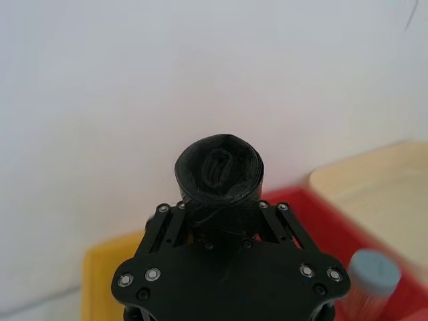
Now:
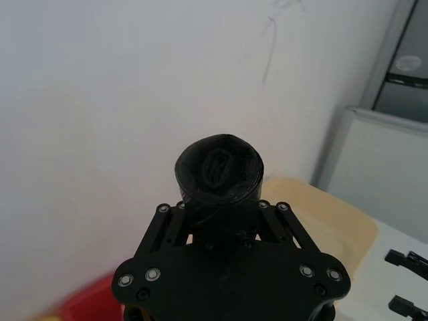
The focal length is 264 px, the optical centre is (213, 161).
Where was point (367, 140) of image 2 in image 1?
out of view
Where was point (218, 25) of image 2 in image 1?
out of view
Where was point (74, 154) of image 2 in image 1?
[226, 92]
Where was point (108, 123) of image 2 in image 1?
[250, 68]
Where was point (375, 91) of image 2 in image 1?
out of view
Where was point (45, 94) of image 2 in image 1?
[212, 41]
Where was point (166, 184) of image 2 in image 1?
[292, 130]
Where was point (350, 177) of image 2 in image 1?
out of view
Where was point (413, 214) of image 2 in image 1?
out of view
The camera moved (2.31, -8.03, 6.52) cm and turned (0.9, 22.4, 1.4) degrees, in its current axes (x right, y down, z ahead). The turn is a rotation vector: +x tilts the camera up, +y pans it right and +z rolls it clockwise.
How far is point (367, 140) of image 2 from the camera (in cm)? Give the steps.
Same point in image 1: out of view, so can't triangulate
Depth by eye ≈ 83.0 cm
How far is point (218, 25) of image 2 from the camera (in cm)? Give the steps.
Same point in image 1: out of view, so can't triangulate
Depth by eye ≈ 36.3 cm
